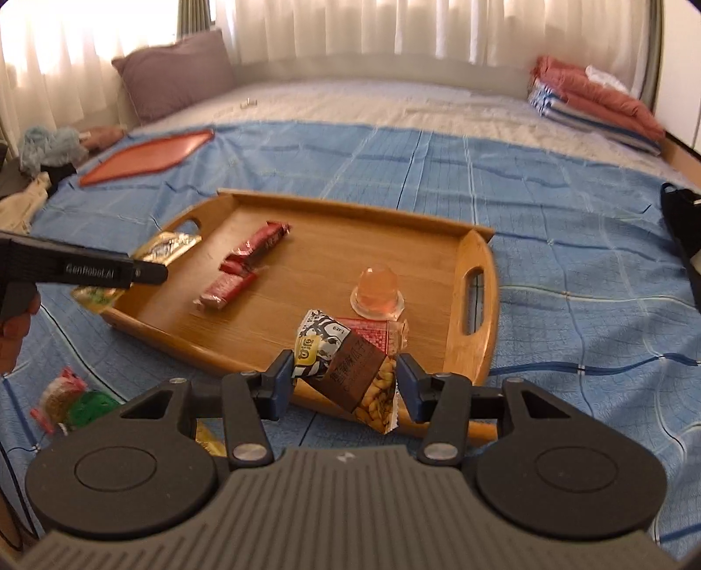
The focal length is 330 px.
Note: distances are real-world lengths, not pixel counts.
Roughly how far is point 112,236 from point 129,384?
0.972 feet

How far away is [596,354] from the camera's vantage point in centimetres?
23.5

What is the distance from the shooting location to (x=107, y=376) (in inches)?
9.36

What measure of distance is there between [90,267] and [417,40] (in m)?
1.57

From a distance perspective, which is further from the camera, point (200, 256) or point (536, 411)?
point (200, 256)

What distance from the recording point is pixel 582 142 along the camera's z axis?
773 millimetres

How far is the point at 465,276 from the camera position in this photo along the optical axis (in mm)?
311

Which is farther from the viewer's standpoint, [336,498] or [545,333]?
[545,333]

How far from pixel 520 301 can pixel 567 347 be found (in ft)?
0.24

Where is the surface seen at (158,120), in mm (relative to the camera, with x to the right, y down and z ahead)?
(-820, -691, 1123)

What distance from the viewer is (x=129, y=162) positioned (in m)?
0.69

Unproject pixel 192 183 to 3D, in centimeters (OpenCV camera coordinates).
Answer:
(-27.5, -17.1, 51.7)

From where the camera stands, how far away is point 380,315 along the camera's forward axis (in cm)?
28.5

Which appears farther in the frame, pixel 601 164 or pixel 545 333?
pixel 601 164

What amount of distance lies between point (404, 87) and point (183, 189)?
3.639ft

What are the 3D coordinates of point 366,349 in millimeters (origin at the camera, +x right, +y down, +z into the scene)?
(8, 31, 146)

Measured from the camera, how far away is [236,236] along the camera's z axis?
0.39 m

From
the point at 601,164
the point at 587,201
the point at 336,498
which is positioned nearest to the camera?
the point at 336,498

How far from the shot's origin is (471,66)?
3.918 ft

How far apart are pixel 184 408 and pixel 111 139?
1308 mm

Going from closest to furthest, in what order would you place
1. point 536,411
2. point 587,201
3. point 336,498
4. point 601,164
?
point 336,498
point 536,411
point 587,201
point 601,164

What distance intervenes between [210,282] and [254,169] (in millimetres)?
304

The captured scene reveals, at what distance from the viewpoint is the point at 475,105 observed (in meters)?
1.01
